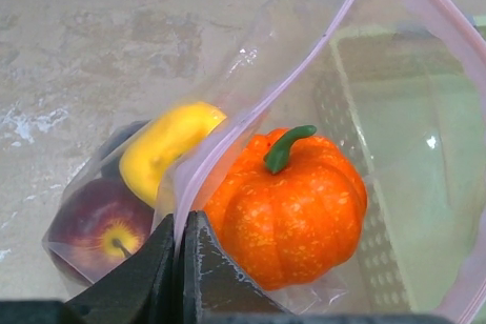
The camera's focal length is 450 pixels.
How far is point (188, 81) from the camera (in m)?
0.45
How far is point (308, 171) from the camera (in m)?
0.19
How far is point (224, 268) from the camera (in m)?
0.10
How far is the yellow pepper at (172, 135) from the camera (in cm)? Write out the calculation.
Physical size ≈ 6.2 cm
Edges: (130, 189), (199, 102)
Apparent size = sqrt((199 - 130)^2 + (189 - 102)^2) = 111 px
Distance from the camera = focal length * physical size / apparent size = 450 * 6.2 / 111 = 25.1 cm
